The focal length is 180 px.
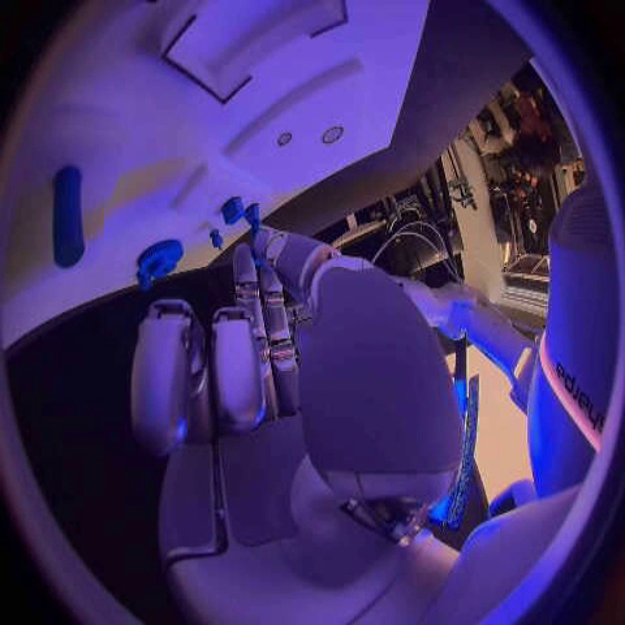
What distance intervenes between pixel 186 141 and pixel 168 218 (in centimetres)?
8.2

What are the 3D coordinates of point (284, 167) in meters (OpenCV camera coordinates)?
(-0.026, -0.122, 0.160)

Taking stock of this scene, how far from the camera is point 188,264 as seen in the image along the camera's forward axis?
0.895 feet

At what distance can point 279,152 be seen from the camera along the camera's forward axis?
0.133 m

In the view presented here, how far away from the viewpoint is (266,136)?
0.349 feet

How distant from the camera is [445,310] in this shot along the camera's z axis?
15.62 inches

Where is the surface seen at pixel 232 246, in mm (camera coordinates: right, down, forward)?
(-154, -105, 323)

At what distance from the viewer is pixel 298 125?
0.109 meters

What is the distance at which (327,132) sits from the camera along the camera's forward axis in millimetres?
130

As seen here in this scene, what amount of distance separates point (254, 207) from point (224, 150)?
0.308ft

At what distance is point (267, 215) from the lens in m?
0.275

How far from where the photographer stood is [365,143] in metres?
0.177

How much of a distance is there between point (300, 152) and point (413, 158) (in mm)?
289

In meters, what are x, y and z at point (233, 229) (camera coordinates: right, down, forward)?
(-0.118, -0.103, 0.248)

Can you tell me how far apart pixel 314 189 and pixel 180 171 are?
216 millimetres

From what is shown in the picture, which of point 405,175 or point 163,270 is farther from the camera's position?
point 405,175

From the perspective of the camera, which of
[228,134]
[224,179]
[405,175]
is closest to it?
[228,134]

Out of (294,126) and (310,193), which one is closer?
(294,126)

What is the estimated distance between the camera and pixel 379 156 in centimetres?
23.0

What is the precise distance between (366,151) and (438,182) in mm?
452

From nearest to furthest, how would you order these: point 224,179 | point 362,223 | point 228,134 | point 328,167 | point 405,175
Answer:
point 228,134 → point 224,179 → point 328,167 → point 405,175 → point 362,223

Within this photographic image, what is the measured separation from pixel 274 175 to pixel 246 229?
0.458 ft

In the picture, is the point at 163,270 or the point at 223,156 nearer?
the point at 223,156
